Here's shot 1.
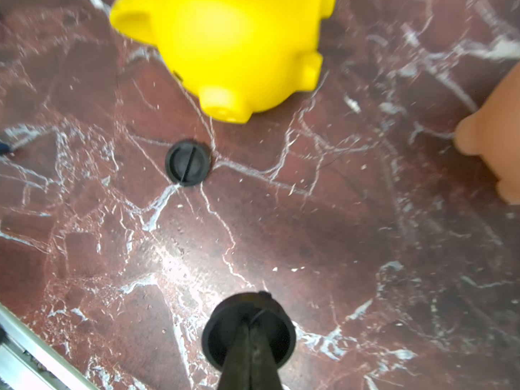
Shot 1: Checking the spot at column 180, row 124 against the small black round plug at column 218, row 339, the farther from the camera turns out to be the spot at column 180, row 124.
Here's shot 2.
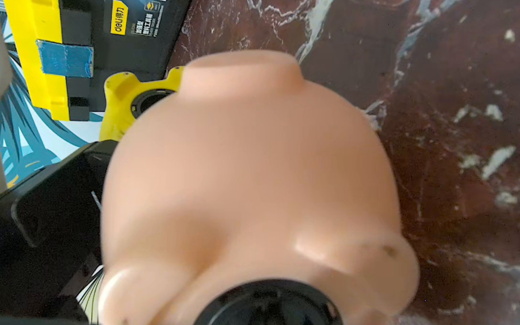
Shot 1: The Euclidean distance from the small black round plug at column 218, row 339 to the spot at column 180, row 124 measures 0.158 meters.
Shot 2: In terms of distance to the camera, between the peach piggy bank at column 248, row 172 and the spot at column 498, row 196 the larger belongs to the spot at column 498, row 196.
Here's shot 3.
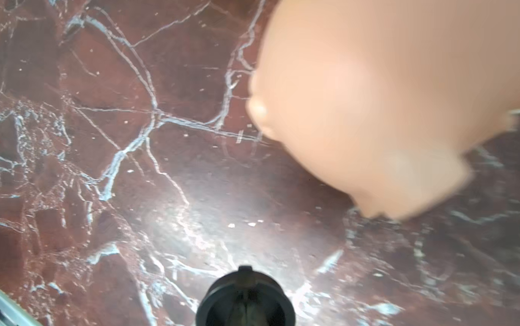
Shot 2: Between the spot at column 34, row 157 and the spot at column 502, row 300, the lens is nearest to the spot at column 502, row 300.
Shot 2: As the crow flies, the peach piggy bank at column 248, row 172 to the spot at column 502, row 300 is 0.089 meters.
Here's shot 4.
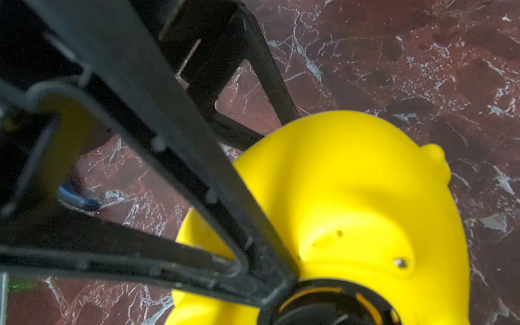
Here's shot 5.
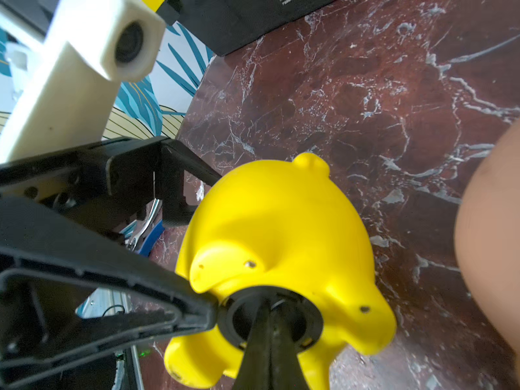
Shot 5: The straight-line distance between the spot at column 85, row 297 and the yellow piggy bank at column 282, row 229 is 0.096 meters.
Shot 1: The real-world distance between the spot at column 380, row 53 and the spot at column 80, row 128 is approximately 0.255 meters.
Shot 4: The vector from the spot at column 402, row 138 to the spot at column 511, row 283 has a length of 0.104 meters.
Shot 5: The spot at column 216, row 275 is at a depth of 0.072 meters.
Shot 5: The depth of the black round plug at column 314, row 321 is 0.085 meters.
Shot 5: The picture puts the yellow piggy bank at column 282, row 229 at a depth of 0.079 meters.
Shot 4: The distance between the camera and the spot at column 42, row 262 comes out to 0.082 meters.
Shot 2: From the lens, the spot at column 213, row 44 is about 0.312 meters away.
